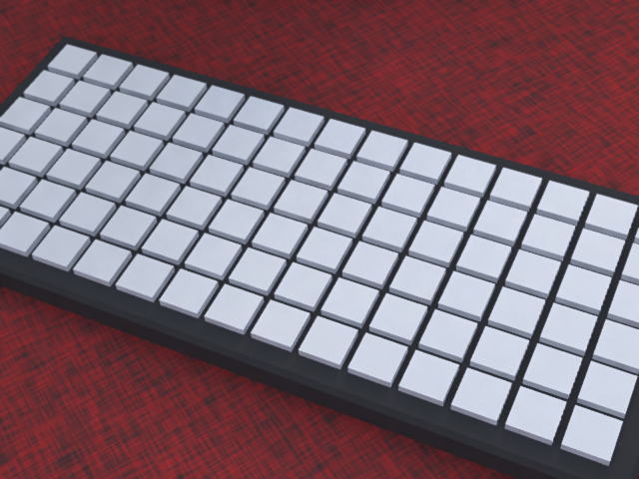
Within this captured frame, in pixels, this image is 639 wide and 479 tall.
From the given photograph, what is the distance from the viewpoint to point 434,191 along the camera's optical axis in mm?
428

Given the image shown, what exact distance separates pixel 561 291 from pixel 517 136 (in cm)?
9.9

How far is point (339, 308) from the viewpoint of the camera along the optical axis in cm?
38.9

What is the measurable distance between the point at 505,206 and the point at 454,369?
79 mm

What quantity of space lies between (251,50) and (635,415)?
0.253 m

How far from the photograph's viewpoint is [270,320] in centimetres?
38.7

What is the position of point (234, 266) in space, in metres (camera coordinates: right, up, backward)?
(-0.032, -0.010, -0.408)

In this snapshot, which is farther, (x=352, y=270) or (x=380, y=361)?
(x=352, y=270)

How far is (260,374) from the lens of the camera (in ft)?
1.260

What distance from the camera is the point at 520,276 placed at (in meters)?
0.394

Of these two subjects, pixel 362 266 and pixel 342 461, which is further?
pixel 362 266

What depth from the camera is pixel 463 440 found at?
35.7cm

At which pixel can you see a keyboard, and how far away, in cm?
(330, 258), 40.4 cm

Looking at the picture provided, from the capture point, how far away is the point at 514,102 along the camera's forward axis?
47.8 centimetres

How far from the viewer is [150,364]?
15.69 inches

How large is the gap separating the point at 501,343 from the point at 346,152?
110mm

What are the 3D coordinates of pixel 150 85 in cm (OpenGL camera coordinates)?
(-7.4, 6.8, -47.3)
